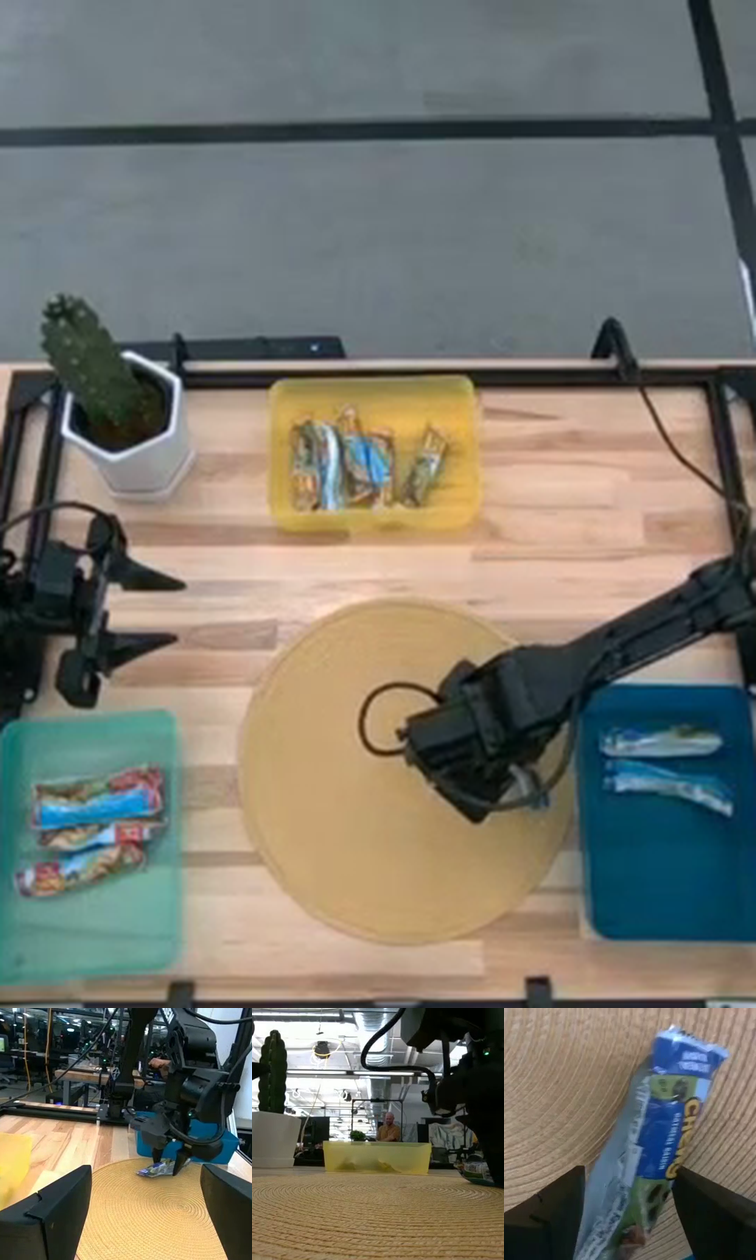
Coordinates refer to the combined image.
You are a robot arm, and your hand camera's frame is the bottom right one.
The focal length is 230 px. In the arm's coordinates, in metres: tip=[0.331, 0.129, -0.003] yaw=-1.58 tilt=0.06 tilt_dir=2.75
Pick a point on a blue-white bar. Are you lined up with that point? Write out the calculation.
Blue-white bar: pixel (663, 1159)
Going straight down, the gripper lands at: (629, 1174)
Error right in the image ≈ 0.009 m
Error up in the image ≈ 0.021 m
Image right, in the arm's axes = (cos(yaw), sin(yaw)) = (cos(-1.58), sin(-1.58)) = (-0.009, -1.000)
Image up, in the arm's axes = (-sin(yaw), cos(yaw)) = (1.000, -0.009)
Move = error right * image right + error up * image up = 0.009 * (-0.009, -1.000) + 0.021 * (1.000, -0.009) = (0.021, -0.009) m
Target = tip + move = (0.331, 0.129) + (0.021, -0.009) = (0.352, 0.120) m
Length of the move = sqrt(0.021^2 + (-0.009)^2) = 0.023 m
Lined up (within 0.02 m)? 0.023 >= 0.02, so no
